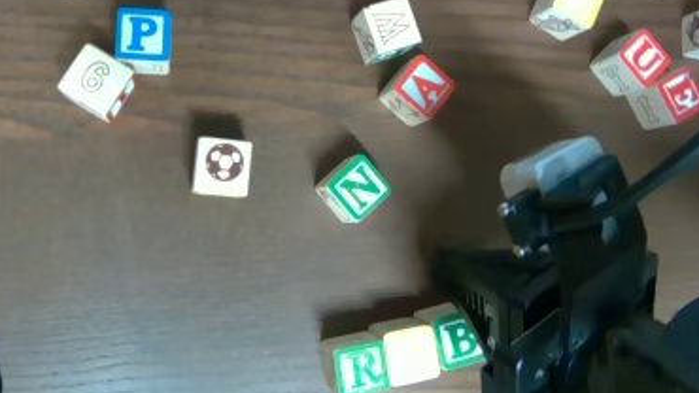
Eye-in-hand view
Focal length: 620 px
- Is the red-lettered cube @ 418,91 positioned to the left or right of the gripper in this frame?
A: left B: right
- B
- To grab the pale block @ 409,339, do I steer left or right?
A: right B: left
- A
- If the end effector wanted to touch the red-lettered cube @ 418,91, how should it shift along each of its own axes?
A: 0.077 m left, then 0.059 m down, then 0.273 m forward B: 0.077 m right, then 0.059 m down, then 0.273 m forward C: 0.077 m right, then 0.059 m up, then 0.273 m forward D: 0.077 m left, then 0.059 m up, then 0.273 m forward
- B
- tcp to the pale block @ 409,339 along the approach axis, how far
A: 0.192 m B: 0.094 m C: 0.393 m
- A
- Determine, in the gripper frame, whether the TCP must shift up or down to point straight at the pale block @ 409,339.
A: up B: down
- B
